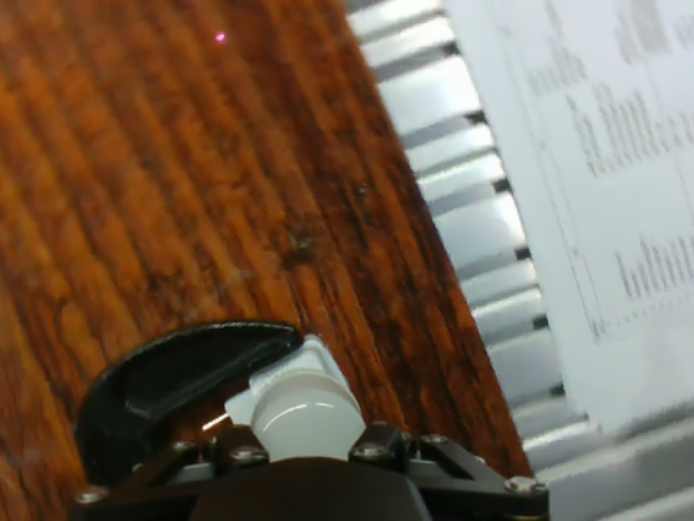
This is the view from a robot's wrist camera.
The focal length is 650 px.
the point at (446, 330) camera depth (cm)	36.8
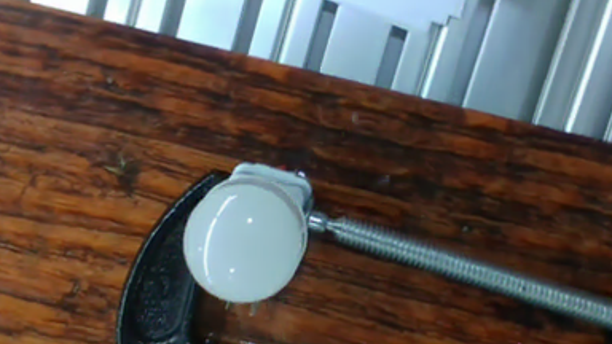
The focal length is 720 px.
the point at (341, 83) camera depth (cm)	38.6
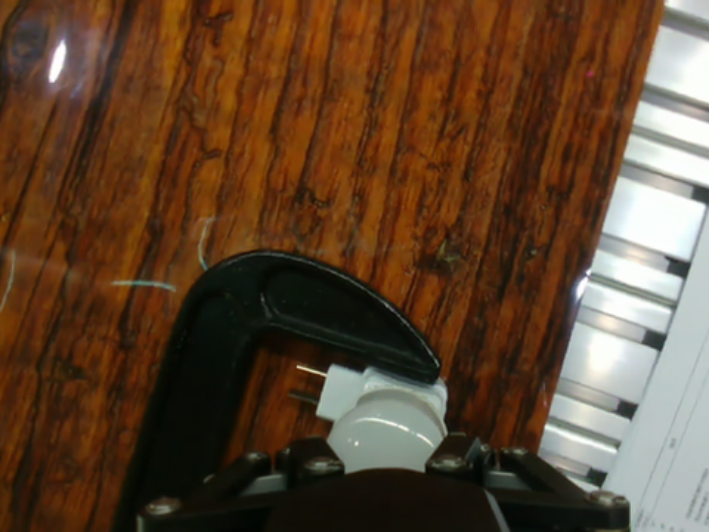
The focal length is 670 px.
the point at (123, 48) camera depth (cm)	35.9
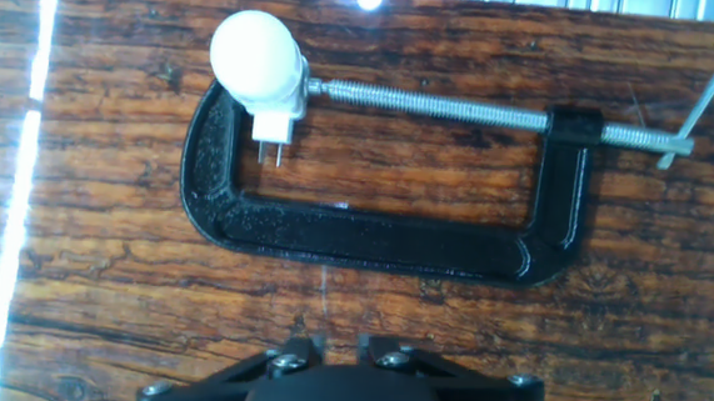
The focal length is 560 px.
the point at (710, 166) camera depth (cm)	42.1
